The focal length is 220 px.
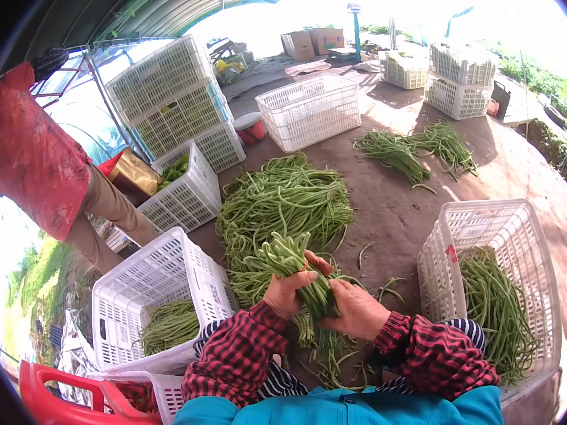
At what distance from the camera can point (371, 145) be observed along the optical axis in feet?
3.756

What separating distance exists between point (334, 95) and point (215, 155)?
81.2cm

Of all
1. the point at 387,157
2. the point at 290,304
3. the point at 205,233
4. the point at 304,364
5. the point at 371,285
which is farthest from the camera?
the point at 205,233

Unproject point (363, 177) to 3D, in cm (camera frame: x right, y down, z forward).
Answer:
(41.0, -18.3, 106.0)

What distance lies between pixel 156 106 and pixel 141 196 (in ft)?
1.857

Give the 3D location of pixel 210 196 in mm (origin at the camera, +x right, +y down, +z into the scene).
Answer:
(-386, -86, 1113)

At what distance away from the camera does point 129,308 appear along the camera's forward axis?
82.0cm

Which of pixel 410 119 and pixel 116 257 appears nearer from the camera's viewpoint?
pixel 116 257

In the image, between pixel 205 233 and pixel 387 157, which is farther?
pixel 205 233

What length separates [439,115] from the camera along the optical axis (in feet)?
4.060

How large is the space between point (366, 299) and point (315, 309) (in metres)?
0.087

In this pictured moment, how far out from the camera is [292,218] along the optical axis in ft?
2.618

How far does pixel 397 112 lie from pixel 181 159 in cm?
152.1

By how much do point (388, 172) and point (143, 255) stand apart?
1.219 meters

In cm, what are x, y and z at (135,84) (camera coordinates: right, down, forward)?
(-87.2, -73.3, 87.5)

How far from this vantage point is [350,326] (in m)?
0.278

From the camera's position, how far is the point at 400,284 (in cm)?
69.2

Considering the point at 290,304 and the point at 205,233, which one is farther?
the point at 205,233

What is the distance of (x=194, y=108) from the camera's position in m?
1.129

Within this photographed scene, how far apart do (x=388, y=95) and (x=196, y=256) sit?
1.930 meters

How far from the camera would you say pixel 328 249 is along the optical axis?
89.4cm

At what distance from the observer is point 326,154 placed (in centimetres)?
123.7

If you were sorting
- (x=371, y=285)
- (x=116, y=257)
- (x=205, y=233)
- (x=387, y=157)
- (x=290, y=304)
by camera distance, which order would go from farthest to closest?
(x=205, y=233), (x=387, y=157), (x=116, y=257), (x=371, y=285), (x=290, y=304)
